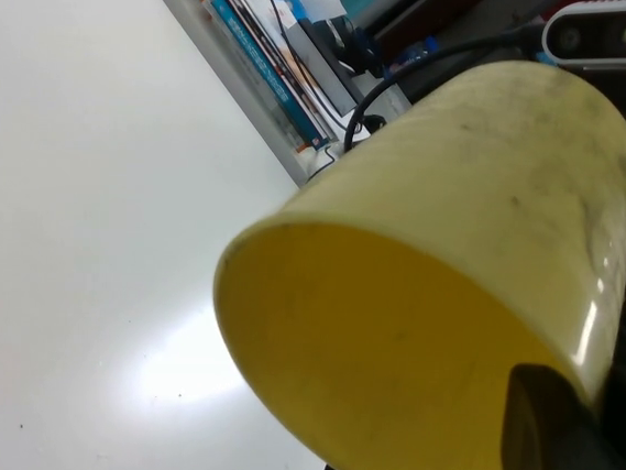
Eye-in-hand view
For the log: distance between the spot at pixel 602,285 and the spot at pixel 391,446? I need it in centimeters.
8.1 cm
From the camera's point of view, is the spot at pixel 602,285 or the spot at pixel 391,446 farther away?
The spot at pixel 391,446
Measure the spot at pixel 590,217 to the spot at pixel 158,396, straight line. I need it in centimeters.
39.2 cm
